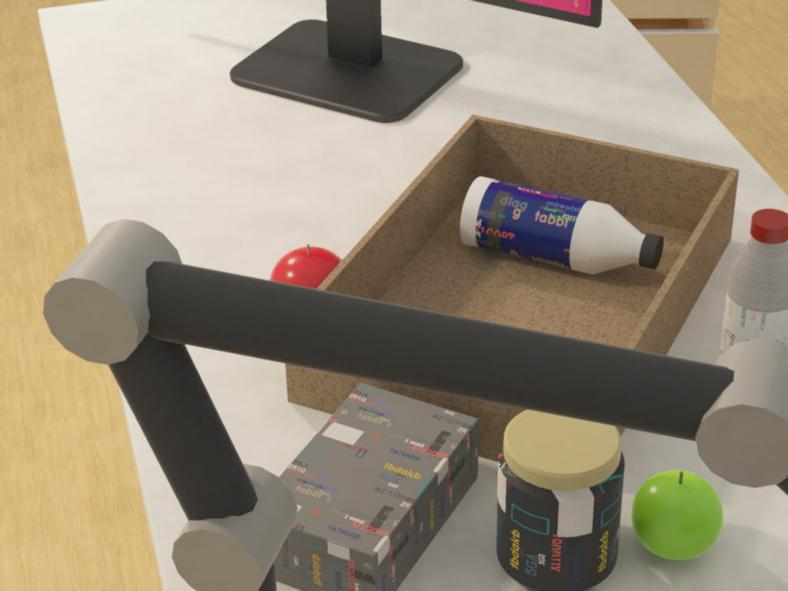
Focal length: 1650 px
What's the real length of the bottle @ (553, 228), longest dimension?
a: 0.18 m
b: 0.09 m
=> a
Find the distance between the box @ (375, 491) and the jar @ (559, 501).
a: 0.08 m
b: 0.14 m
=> b
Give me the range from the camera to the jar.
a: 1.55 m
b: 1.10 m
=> b
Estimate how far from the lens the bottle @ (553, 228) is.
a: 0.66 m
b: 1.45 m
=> b
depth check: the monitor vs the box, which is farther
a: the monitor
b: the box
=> a
